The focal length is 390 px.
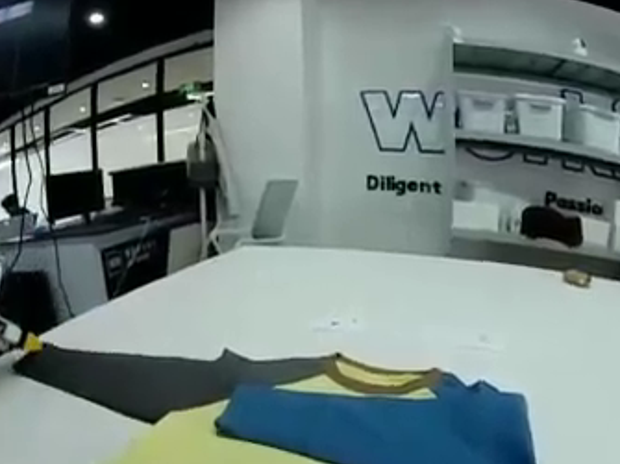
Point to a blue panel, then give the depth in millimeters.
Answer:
[387, 429], 313 millimeters

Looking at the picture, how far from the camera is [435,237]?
2.667 metres

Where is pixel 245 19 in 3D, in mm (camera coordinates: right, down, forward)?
(-457, -1653, 2636)

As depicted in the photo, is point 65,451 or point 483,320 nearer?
point 65,451

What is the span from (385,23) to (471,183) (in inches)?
53.67

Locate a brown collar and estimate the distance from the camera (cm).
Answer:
[372, 370], 43.3 cm

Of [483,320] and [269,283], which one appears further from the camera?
[269,283]

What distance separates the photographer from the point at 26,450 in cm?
26.3

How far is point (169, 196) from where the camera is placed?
2.897 meters

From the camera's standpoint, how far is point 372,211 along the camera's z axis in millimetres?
2791

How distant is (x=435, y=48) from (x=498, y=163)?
92.2 cm

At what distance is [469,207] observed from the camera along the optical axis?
2.018 meters

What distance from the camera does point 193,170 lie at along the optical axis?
270.6cm

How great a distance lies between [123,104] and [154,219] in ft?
7.287

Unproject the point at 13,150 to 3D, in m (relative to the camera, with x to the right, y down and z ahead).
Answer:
(-4.223, -1.507, 4.472)

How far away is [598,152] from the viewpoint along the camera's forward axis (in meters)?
1.701

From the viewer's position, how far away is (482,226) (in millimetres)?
2005

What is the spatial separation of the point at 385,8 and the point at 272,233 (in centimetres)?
191.2

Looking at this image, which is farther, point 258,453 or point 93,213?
point 93,213
